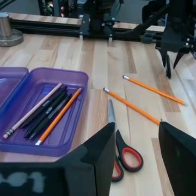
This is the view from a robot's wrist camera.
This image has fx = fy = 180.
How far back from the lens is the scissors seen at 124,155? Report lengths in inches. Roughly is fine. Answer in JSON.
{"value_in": 13}
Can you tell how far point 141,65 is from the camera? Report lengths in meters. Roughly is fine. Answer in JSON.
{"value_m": 0.55}
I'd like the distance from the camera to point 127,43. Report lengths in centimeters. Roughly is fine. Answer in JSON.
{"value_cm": 66}
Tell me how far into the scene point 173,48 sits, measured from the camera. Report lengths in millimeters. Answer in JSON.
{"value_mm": 421}
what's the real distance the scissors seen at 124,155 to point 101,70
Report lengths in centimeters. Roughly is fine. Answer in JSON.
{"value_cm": 28}
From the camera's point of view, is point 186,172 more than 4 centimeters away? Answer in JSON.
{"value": true}
